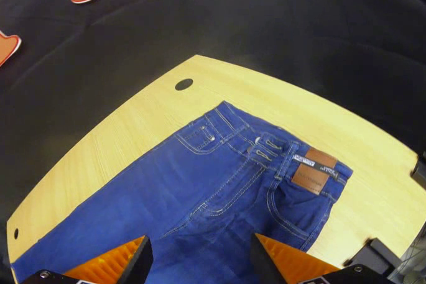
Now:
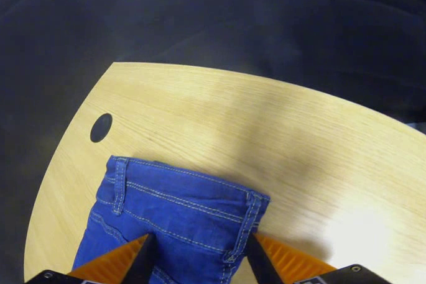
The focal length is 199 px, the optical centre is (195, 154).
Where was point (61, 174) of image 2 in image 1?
[141, 105]
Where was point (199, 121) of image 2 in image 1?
[244, 91]
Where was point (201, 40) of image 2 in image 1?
[255, 58]
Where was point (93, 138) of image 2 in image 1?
[178, 88]
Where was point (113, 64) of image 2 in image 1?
[196, 55]
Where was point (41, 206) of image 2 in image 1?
[109, 123]
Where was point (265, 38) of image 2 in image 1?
[298, 68]
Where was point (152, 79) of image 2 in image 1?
[223, 69]
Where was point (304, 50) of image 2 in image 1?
[323, 83]
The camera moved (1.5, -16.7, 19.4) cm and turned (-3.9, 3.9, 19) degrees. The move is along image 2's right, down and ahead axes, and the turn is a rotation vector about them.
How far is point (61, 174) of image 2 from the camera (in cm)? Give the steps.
In image 1: (141, 105)
Lens distortion: too large to triangulate
Depth ~ 30.3 cm
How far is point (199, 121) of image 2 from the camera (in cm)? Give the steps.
In image 1: (244, 91)
Lens distortion: too large to triangulate
Depth ~ 20.4 cm
